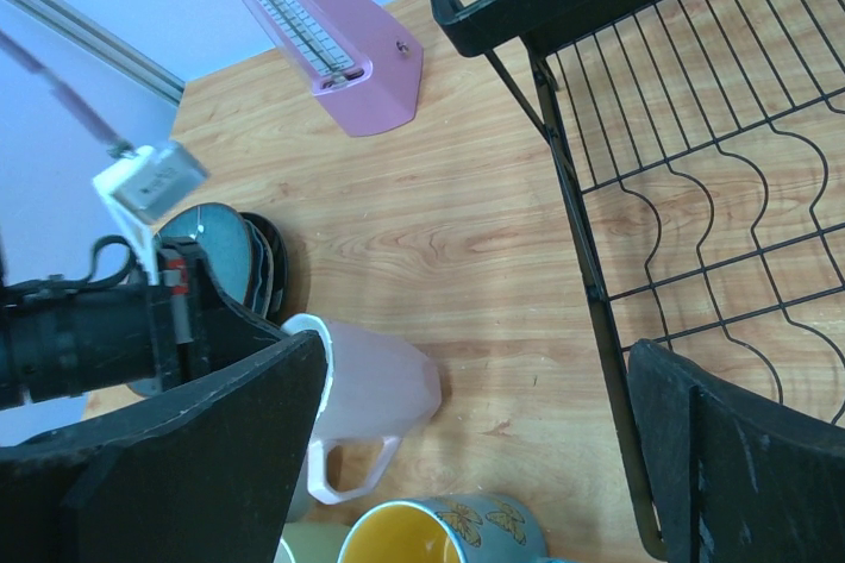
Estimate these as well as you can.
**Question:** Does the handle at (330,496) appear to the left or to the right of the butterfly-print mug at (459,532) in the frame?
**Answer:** left

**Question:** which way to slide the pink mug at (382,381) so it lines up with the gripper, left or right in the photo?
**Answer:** right

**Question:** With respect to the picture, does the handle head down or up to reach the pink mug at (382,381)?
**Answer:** up

